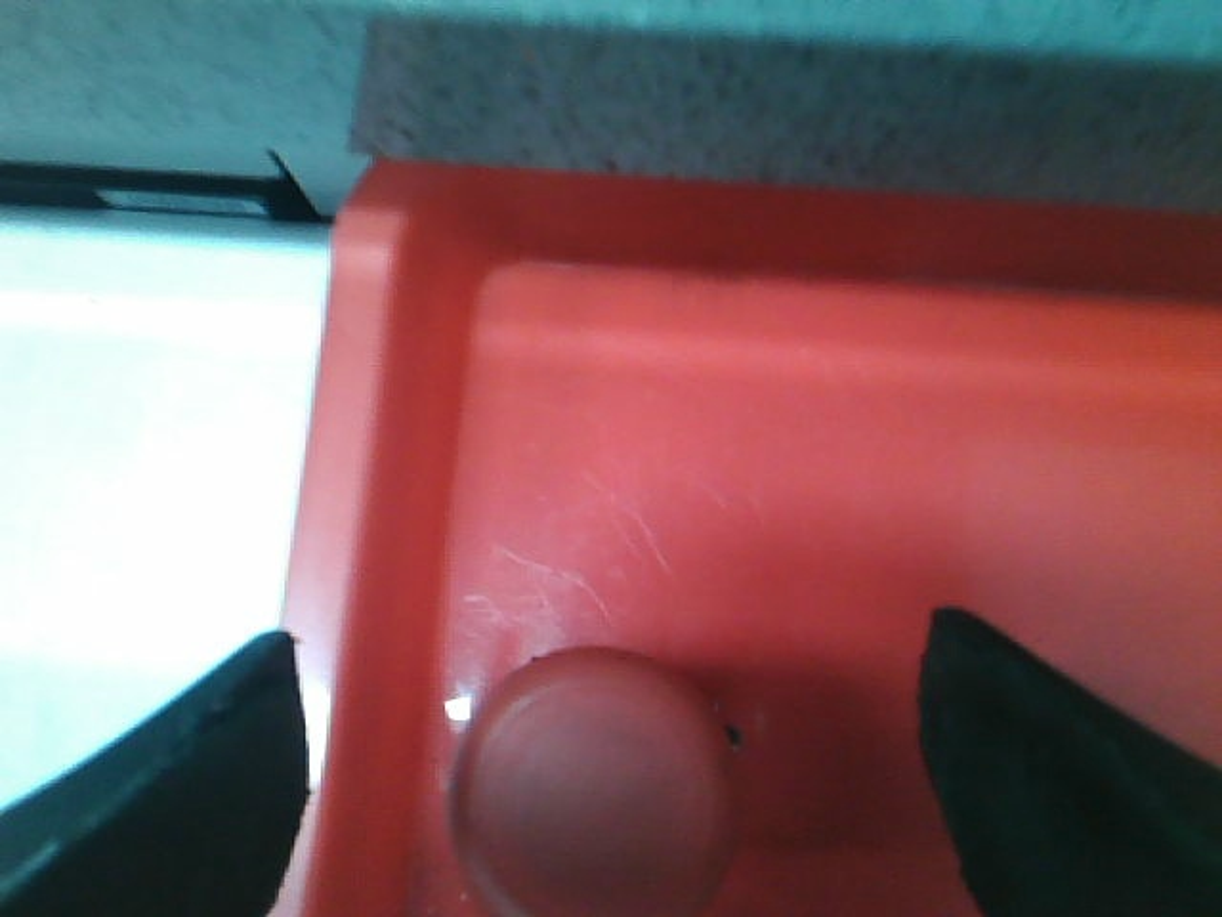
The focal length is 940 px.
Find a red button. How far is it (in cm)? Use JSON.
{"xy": [598, 784], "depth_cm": 12.0}
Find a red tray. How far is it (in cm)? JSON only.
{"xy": [802, 478], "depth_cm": 20.7}
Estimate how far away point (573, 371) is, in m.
0.213
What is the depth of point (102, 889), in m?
0.071
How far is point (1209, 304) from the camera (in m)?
0.207
